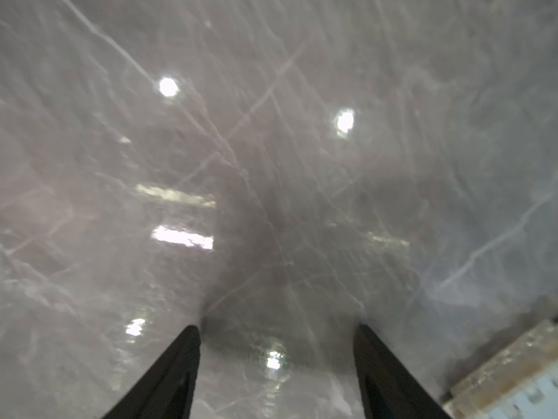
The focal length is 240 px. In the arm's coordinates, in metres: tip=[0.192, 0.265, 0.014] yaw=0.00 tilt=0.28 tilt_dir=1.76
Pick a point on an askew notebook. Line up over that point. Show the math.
Askew notebook: at (552, 378)
Where the gripper would land: (280, 332)
Error right in the image ≈ 0.100 m
Error up in the image ≈ -0.007 m
Image right, in the arm's axes = (cos(yaw), sin(yaw)) = (cos(0.00), sin(0.00)) = (1.000, 0.000)
Image up, in the arm's axes = (-sin(yaw), cos(yaw)) = (0.000, 1.000)
Move = error right × image right + error up × image up = 0.100 × (1.000, 0.000) + (-0.007) × (0.000, 1.000) = (0.100, -0.007) m
New position = tip + move = (0.192, 0.265) + (0.100, -0.007) = (0.292, 0.258) m
Length of the move = √(0.100² + (-0.007)²) = 0.100 m
Lined up to begin with (within 0.02 m)? 0.100 ≥ 0.02, so no
